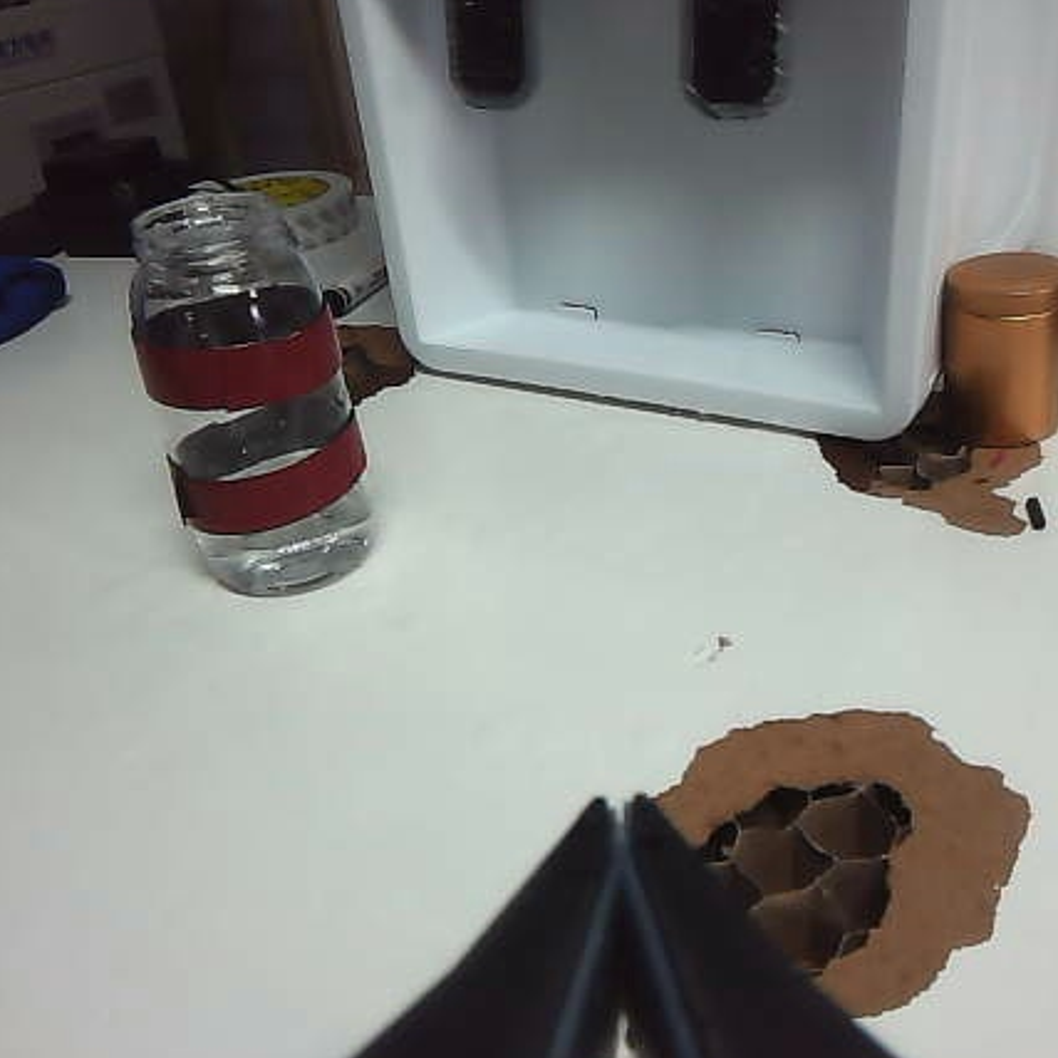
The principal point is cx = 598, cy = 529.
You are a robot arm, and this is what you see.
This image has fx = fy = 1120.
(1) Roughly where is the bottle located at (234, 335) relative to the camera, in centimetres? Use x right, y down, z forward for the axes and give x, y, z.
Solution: (-11.3, -6.0, 34.9)
